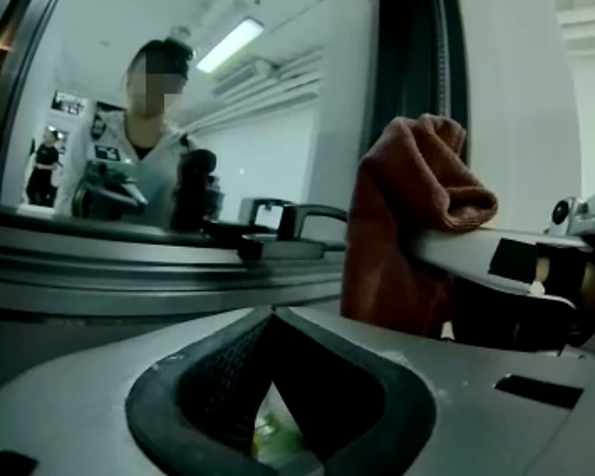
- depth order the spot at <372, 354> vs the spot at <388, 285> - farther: the spot at <388, 285>
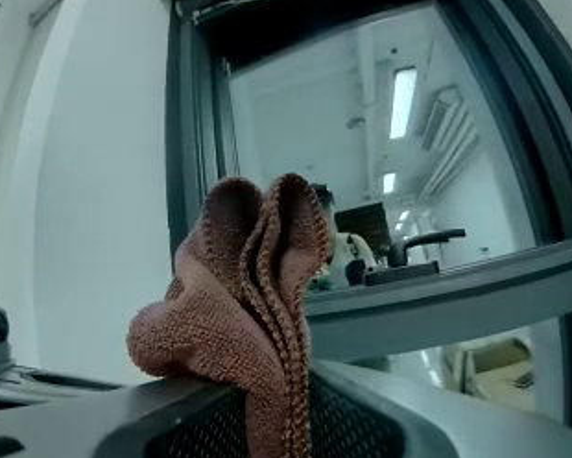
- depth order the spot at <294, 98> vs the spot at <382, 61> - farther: the spot at <294, 98>
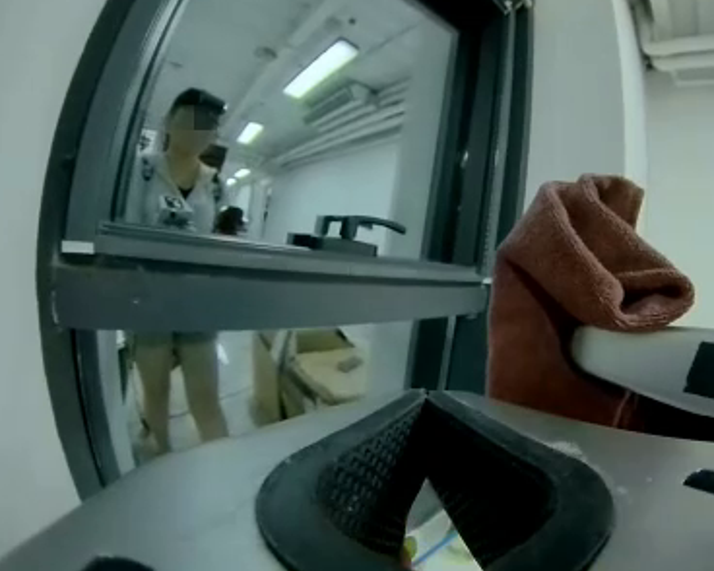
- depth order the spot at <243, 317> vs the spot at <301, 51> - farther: the spot at <301, 51>
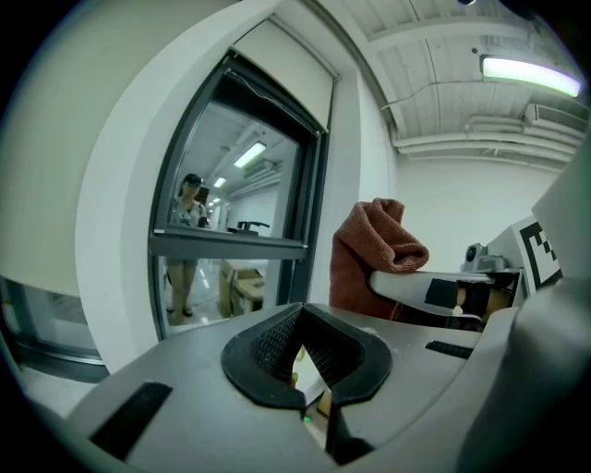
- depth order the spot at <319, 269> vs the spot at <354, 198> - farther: the spot at <319, 269>
